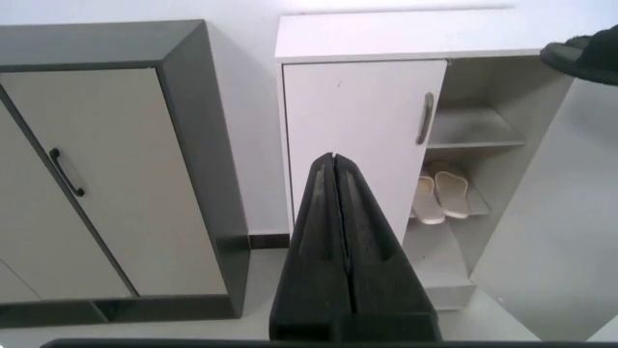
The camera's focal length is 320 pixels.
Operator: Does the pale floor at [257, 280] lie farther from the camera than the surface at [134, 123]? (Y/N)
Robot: Y.
